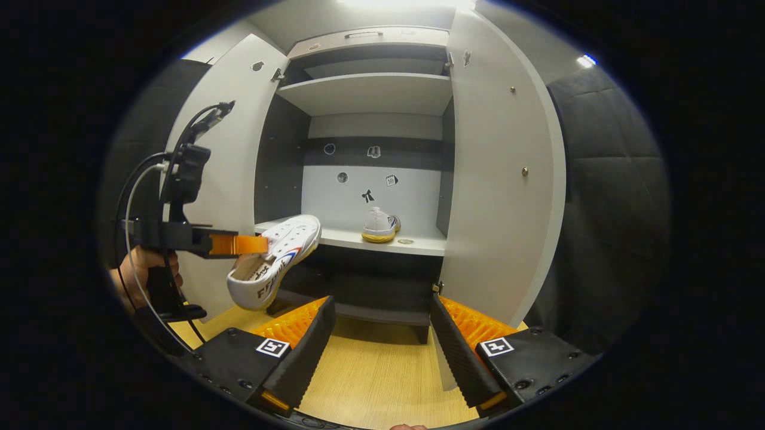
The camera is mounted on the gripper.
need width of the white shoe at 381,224 0.069 m
